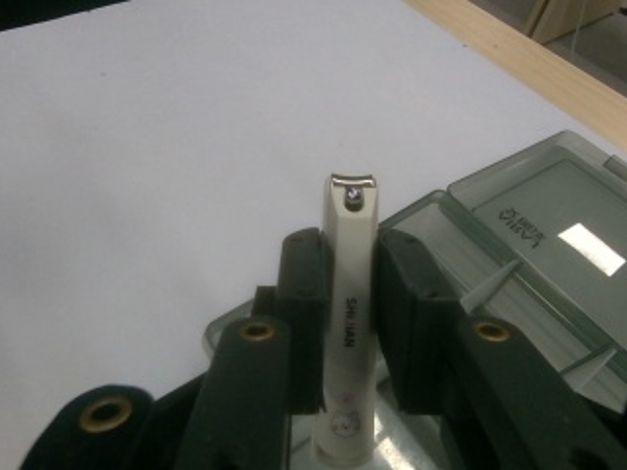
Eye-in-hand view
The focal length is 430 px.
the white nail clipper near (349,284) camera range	8.9 cm
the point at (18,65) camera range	30.4 cm
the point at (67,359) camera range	19.2 cm
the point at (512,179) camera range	25.2 cm
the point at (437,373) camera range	7.3 cm
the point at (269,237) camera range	23.7 cm
